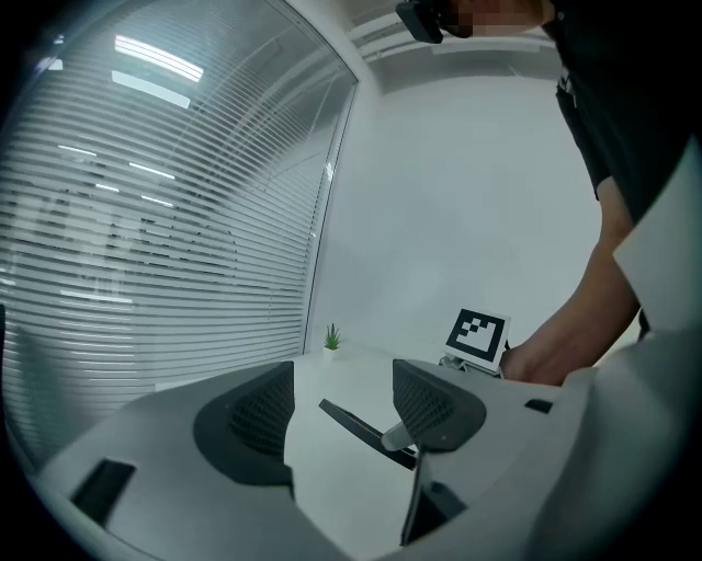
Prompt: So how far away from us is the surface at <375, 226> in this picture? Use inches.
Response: 33.0

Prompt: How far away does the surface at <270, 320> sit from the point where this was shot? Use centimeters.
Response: 53.0

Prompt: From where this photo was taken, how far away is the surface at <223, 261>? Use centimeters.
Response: 38.6

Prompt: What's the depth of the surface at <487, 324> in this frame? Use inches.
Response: 5.9

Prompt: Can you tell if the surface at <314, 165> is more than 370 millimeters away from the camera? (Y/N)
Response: Y

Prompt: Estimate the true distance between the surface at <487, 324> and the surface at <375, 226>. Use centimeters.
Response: 76.7

